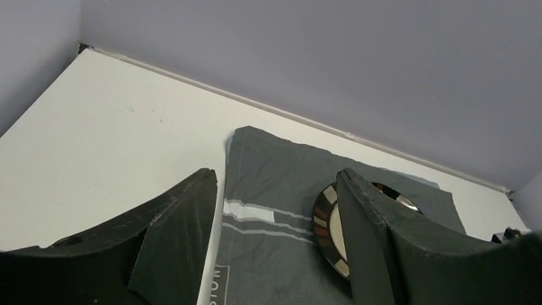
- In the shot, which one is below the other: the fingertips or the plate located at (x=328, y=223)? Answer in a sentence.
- The plate located at (x=328, y=223) appears below the fingertips in the shot.
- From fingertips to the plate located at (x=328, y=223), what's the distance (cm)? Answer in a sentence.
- The plate located at (x=328, y=223) sits 44.6 cm from the gripper's fingertips.
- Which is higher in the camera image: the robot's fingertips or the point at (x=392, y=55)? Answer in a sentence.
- The point at (x=392, y=55) is higher in the camera image.
